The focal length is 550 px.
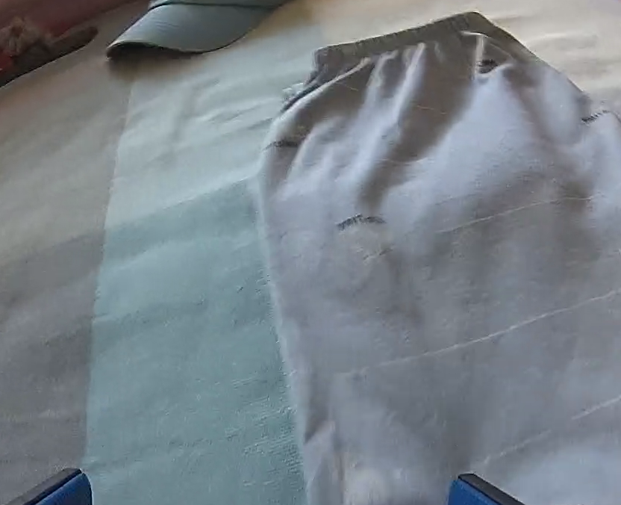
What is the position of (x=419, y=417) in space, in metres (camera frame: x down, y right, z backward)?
(0.049, 0.033, -0.160)

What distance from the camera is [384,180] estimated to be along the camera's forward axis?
23.7cm

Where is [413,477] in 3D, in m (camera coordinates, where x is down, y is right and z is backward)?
(0.062, 0.030, -0.146)

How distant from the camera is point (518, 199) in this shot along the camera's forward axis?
21.0cm

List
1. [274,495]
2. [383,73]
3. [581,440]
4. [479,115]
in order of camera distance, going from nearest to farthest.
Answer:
[581,440], [274,495], [479,115], [383,73]

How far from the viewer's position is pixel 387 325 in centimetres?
18.7

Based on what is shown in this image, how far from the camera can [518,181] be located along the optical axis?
0.709ft

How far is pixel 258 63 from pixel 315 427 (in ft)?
1.12

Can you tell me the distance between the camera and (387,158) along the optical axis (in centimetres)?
24.6

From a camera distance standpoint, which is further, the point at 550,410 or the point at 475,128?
the point at 475,128

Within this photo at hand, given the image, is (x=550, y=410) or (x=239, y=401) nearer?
(x=550, y=410)

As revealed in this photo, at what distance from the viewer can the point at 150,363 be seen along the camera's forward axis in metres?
0.21

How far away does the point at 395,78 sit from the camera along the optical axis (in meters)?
0.30

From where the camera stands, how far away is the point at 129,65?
0.51 metres

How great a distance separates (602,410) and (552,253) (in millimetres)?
64

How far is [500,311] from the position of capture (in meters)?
0.18

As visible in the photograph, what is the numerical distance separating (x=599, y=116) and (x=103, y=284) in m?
0.26

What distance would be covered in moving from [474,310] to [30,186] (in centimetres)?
32.4

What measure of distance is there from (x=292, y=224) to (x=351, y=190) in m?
0.03

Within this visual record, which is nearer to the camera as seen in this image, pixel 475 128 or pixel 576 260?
pixel 576 260

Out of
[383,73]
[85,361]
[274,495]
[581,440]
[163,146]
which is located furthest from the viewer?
[163,146]

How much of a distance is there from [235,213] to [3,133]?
344 millimetres

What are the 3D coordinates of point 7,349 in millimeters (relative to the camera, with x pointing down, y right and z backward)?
(43, -146, -238)
